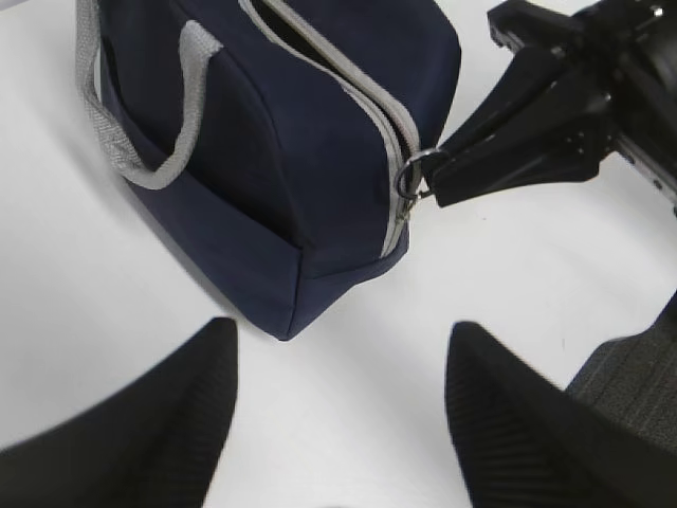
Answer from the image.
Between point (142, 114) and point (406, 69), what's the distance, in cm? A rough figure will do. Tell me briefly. Roughly 16 cm.
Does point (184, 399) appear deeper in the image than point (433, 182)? No
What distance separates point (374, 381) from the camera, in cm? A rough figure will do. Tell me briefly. 36 cm or so.
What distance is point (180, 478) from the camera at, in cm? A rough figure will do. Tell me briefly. About 9 cm from the camera.
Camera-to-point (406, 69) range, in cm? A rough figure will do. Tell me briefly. Approximately 23 cm.
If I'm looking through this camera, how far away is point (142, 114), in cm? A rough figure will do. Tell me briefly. That's 30 cm.
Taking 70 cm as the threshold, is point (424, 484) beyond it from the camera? No
